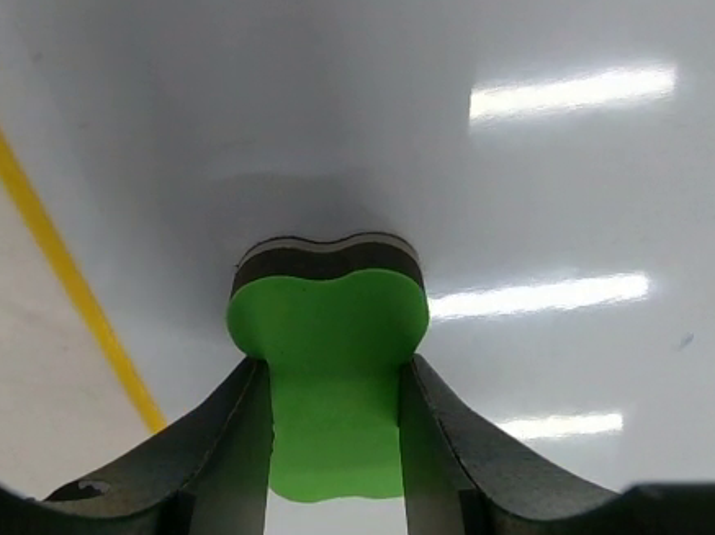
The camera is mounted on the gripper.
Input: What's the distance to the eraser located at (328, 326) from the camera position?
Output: Somewhere near 135 mm.
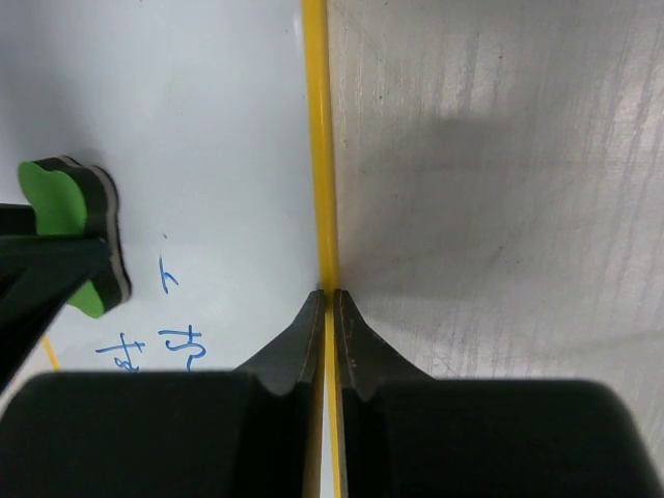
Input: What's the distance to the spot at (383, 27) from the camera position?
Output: Somewhere near 111 mm.
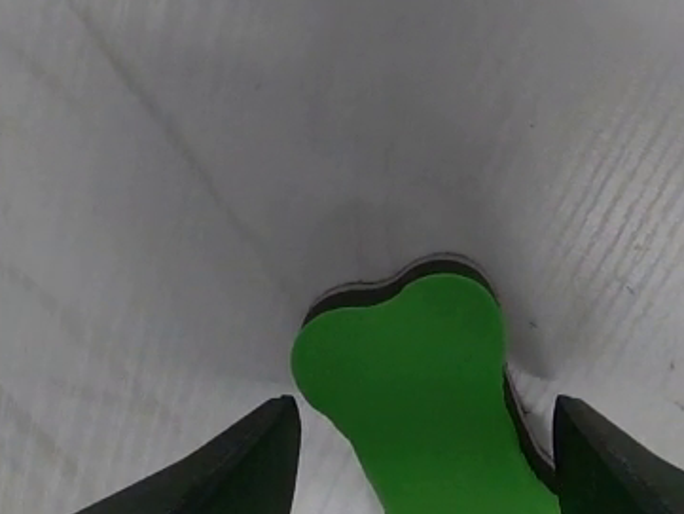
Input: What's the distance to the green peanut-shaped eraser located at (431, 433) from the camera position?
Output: Somewhere near 150 mm.
